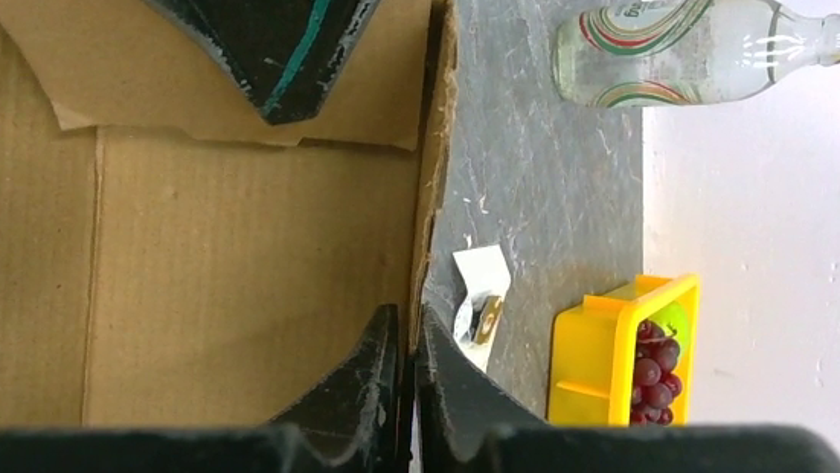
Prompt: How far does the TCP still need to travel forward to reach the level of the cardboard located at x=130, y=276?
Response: 21 millimetres.

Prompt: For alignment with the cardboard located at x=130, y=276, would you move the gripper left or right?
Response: Left.

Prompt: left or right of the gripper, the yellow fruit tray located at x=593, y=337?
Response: Right.

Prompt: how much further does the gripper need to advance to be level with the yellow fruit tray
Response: 136 millimetres.

